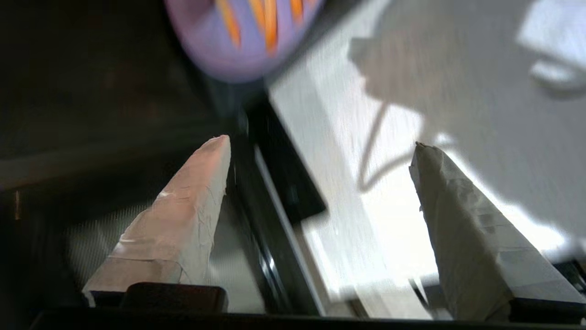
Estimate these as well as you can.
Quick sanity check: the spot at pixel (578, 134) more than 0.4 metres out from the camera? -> No.
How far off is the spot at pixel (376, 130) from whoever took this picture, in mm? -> The camera is 273 millimetres from the spot at pixel (376, 130).
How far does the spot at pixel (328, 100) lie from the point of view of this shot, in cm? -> The spot at pixel (328, 100) sits about 29.4 centimetres away.
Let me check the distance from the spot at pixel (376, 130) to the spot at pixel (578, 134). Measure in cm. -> I get 14.0 centimetres.
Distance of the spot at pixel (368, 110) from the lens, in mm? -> That's 272 millimetres.
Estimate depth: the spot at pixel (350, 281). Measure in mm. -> Looks like 340 millimetres.
